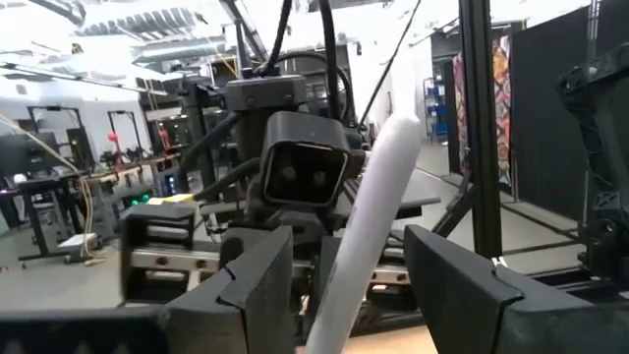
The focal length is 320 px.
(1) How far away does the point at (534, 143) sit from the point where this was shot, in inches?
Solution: 117.7
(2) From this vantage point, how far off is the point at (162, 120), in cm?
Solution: 506.8
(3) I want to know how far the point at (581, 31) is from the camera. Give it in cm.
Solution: 237.0
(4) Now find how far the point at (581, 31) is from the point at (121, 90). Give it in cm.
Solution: 562.3
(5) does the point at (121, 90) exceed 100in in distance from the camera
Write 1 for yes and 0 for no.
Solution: 1
